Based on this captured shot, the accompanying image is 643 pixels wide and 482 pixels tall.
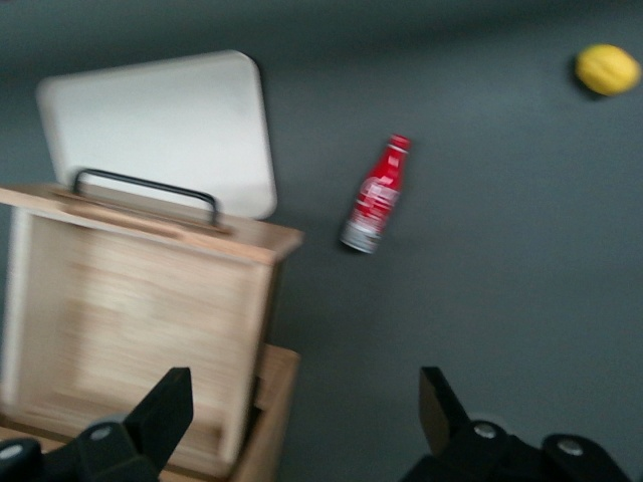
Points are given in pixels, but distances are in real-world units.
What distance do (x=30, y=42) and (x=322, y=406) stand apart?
818 millimetres

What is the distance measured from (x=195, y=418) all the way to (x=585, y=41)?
2.526ft

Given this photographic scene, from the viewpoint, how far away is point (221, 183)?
666 millimetres

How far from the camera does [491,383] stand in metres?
0.697

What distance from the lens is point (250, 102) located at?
2.079ft

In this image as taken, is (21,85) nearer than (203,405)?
No

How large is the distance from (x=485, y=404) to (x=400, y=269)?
303 millimetres

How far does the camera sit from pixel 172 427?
0.122 meters

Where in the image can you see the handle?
[146, 185]

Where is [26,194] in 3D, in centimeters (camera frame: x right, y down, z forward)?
(-29.2, -4.6, 37.4)

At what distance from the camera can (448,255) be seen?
0.658 meters

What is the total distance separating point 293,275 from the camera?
69.1 centimetres

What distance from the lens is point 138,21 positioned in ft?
2.047

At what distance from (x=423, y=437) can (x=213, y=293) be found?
517 mm

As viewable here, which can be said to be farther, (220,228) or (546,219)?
(546,219)

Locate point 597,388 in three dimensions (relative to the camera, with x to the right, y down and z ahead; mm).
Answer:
(482, 261, 681)

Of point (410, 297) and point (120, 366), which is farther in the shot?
point (410, 297)

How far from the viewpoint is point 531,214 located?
63.1 centimetres
